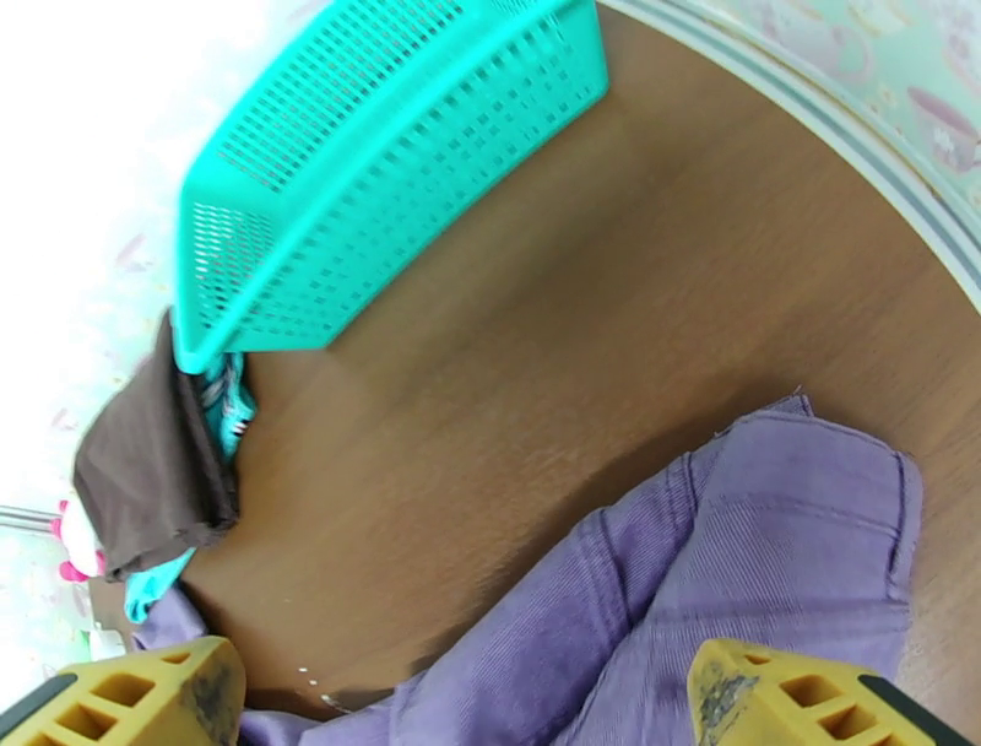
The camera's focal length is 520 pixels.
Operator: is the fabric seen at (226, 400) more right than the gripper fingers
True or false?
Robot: False.
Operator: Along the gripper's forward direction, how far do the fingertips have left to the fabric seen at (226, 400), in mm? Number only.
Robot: 303
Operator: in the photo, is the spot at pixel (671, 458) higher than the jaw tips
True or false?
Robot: True.
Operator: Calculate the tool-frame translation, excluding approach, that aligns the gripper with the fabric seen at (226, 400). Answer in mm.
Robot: left by 220, down by 95
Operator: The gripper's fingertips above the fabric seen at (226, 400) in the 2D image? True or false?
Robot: False.
